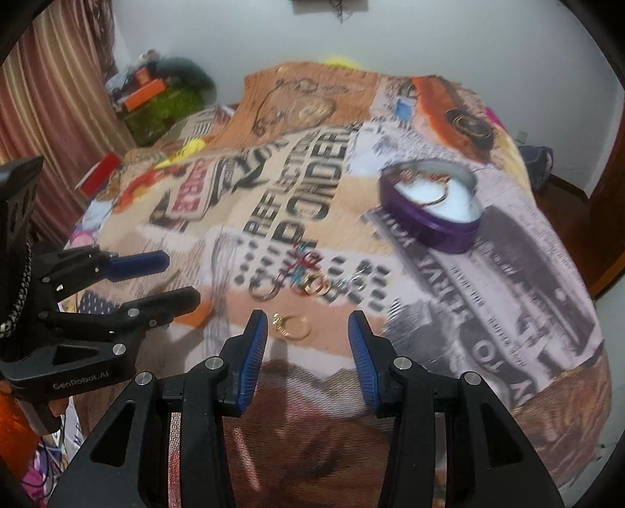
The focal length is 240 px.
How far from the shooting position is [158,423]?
0.156 feet

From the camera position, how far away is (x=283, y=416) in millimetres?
103

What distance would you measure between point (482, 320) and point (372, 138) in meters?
0.246

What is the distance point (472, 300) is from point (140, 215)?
0.399m

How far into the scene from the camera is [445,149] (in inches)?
10.22

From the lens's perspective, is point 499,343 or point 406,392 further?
point 499,343

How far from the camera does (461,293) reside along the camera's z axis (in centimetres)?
14.5

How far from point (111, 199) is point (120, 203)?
49.1 centimetres

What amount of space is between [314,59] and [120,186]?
3.999 ft

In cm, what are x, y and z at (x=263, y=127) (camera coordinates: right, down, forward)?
(-9.9, -31.7, 51.9)

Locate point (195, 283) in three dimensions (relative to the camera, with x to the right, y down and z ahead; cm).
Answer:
(-8.9, 2.0, 18.4)

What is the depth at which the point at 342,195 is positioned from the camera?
0.236m

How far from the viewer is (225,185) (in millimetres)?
310

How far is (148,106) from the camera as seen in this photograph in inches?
41.12

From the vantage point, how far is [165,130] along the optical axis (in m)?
1.084

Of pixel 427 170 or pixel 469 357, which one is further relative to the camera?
pixel 427 170

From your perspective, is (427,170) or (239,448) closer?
(239,448)
